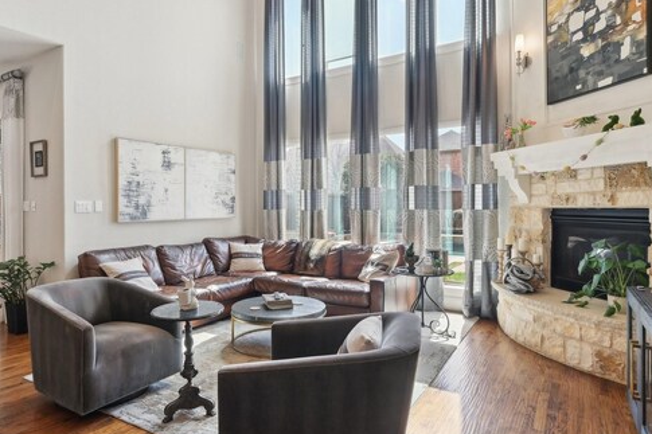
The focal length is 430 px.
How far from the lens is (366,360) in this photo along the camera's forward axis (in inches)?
61.7

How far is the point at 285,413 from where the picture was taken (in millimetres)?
1573

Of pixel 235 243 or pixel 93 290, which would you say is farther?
pixel 235 243

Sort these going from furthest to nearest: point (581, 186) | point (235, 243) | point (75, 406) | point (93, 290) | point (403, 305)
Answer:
point (235, 243)
point (403, 305)
point (581, 186)
point (93, 290)
point (75, 406)

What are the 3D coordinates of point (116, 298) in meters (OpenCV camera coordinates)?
(-1.54, 0.60, 3.08)

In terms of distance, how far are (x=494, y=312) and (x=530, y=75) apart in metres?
2.45

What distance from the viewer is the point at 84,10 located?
161 inches

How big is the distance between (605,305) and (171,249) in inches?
161

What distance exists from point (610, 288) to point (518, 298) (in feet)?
2.33

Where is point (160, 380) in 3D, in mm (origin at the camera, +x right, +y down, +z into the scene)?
(-1140, 1123, 2936)

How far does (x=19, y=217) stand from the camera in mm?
4325

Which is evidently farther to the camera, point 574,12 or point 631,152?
point 574,12

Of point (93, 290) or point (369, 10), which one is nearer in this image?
point (93, 290)

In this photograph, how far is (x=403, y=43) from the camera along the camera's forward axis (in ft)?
17.4

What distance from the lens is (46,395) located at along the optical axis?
2.60 m

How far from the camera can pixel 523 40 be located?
4403 mm

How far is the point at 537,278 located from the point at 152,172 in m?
4.06

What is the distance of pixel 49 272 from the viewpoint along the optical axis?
413cm

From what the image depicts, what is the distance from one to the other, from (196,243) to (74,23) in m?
2.67

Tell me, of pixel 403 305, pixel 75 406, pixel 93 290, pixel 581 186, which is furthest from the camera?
pixel 403 305

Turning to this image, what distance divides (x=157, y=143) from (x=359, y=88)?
253 centimetres

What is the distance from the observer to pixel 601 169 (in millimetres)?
3663

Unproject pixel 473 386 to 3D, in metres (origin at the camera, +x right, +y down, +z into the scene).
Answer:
(1.00, 1.15, 3.05)
